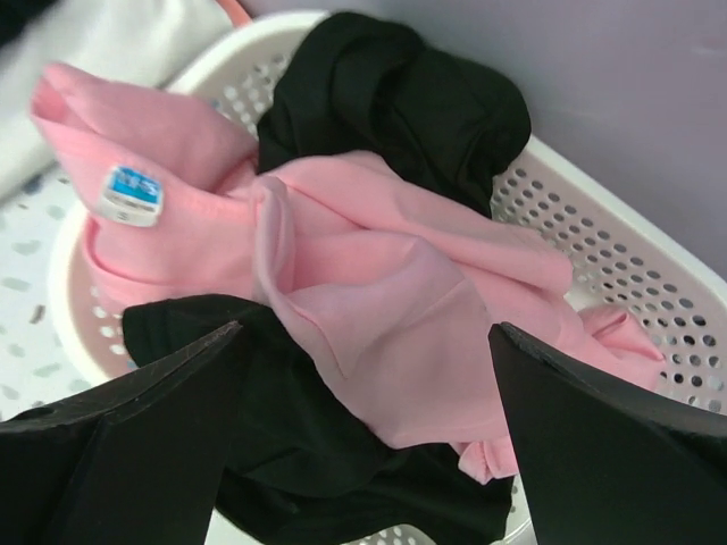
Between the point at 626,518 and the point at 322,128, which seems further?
the point at 322,128

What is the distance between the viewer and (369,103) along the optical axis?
22.0 centimetres

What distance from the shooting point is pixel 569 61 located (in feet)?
0.655

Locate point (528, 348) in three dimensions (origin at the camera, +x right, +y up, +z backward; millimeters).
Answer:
(42, -18, -119)

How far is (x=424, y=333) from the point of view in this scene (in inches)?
7.80

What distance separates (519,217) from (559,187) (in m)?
0.047

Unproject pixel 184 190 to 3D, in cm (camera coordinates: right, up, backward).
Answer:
(-8.9, 4.2, -21.0)

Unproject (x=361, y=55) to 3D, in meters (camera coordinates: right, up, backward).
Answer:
(-0.005, 0.113, -0.223)

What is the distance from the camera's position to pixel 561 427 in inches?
3.79

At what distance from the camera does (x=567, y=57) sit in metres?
0.198

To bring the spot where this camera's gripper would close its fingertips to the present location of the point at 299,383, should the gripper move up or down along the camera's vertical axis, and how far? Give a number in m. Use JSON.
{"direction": "down", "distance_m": 0.028}

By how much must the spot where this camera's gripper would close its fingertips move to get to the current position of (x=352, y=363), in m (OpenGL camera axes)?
(-0.006, -0.015, -0.025)

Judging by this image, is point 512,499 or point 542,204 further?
point 512,499

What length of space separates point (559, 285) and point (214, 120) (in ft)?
0.721

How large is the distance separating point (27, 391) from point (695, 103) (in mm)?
420

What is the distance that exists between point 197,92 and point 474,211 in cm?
17.0

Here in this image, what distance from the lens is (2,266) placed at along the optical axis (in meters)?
0.318

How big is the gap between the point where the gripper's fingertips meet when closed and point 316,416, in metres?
0.072

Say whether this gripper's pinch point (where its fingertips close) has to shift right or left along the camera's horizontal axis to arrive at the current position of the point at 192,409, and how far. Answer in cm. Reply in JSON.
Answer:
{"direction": "left", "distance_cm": 4.1}

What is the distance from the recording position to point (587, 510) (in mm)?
85

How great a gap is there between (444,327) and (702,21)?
146 millimetres

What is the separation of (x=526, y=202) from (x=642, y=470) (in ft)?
0.738

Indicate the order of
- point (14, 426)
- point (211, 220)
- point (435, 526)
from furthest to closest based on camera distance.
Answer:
1. point (435, 526)
2. point (211, 220)
3. point (14, 426)

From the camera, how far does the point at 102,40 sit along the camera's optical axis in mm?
290

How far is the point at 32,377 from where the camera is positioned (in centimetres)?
30.9

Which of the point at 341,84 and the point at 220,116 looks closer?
the point at 341,84

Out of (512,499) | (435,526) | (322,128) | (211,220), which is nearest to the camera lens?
(211,220)
